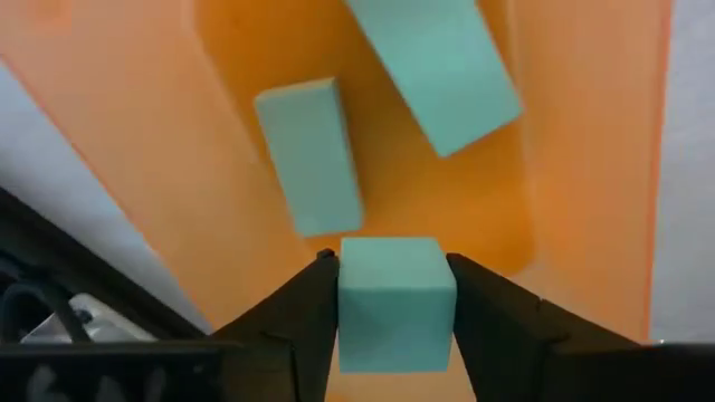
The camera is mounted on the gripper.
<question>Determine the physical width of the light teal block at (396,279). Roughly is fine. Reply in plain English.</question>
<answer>The true width of the light teal block at (396,279) is 0.03m.</answer>
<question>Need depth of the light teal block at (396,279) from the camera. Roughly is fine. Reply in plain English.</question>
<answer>The camera depth at the light teal block at (396,279) is 0.09m.</answer>
